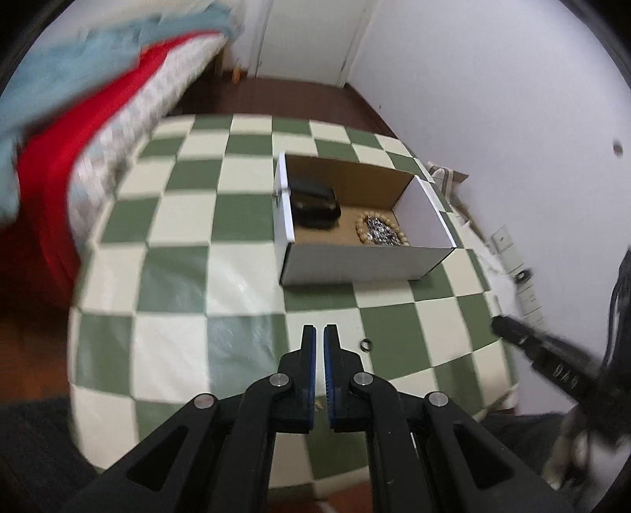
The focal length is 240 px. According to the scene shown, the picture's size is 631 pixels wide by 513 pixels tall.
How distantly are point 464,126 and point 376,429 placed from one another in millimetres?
1248

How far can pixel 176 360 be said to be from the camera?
176mm

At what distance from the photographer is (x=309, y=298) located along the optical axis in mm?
241

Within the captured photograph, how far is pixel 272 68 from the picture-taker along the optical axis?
1.620 meters

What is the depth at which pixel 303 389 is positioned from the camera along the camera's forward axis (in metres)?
0.070

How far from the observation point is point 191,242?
23.6cm

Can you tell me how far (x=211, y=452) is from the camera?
45 millimetres

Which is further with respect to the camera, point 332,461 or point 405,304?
point 405,304

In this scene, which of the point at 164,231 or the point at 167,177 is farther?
the point at 167,177

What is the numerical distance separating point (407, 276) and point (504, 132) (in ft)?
3.056

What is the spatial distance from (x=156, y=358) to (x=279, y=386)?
17.3 centimetres

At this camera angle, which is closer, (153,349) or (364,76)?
(153,349)

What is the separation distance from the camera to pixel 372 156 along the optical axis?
41.8cm

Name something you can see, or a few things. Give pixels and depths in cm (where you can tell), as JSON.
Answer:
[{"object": "wooden bead bracelet", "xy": [401, 234]}, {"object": "black wristband", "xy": [316, 199], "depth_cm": 25.4}, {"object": "white cardboard box", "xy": [355, 263], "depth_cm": 22.3}]

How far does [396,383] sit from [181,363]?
0.674ft

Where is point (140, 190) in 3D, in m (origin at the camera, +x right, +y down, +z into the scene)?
(-0.241, -0.105, 0.252)

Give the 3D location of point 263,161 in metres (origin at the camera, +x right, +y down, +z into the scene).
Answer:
(-0.081, -0.160, 0.332)

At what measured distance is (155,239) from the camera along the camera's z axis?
226 millimetres
